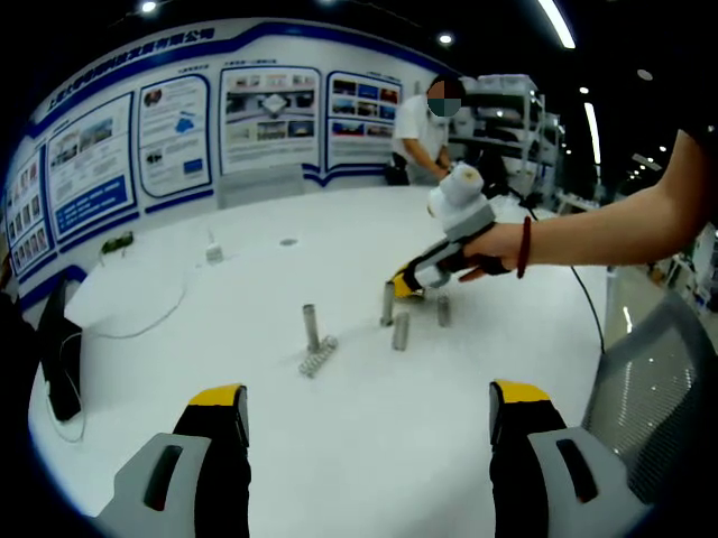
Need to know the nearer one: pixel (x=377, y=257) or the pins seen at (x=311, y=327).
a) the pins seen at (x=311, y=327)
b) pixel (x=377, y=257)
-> a
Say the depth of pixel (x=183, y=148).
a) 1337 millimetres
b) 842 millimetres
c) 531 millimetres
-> a
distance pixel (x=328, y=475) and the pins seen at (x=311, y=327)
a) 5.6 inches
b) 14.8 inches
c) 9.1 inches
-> a
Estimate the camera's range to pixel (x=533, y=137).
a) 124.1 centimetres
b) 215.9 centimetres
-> b
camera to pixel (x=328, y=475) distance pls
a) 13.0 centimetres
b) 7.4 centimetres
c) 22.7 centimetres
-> a
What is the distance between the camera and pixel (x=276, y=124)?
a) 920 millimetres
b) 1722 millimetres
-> b
